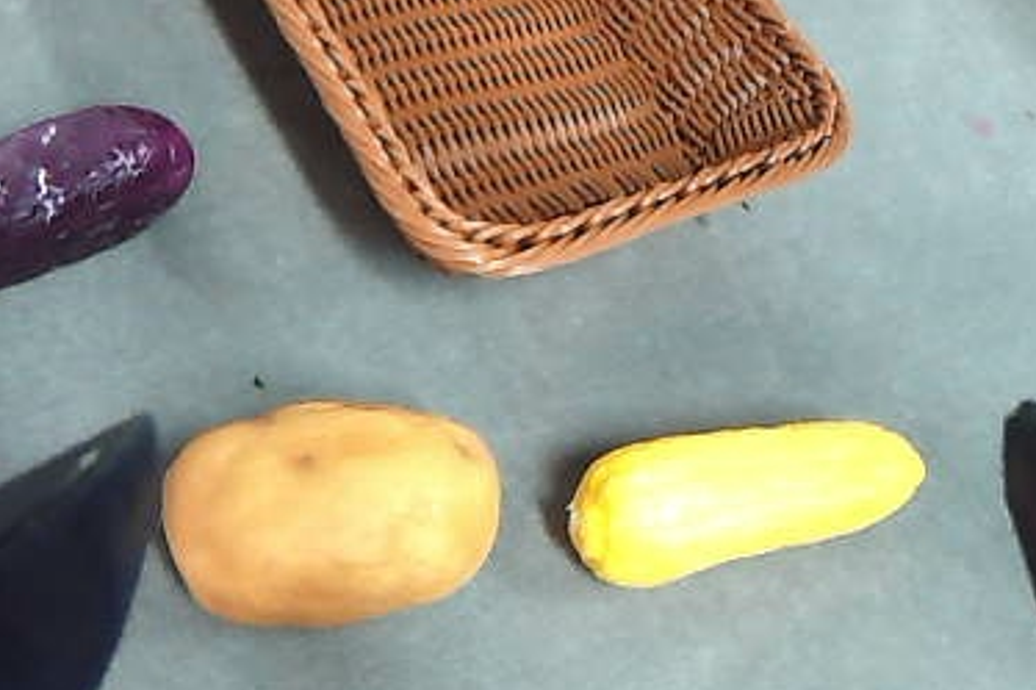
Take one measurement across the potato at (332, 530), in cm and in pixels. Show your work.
Actual size ≈ 5.9 cm
Edges: (332, 400), (332, 624)
Size in the image = 624 - 400 = 224 px
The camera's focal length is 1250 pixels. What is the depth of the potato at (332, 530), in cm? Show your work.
Distance = focal length × actual size / size in the image = 1250 × 5.9 / 224 = 32.9 cm
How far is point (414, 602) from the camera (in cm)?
34.1
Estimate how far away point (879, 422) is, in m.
0.483
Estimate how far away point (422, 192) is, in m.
0.387
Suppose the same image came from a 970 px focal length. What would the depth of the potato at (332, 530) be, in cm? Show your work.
Distance = focal length × actual size / size in the image = 970 × 5.9 / 224 = 25.5 cm
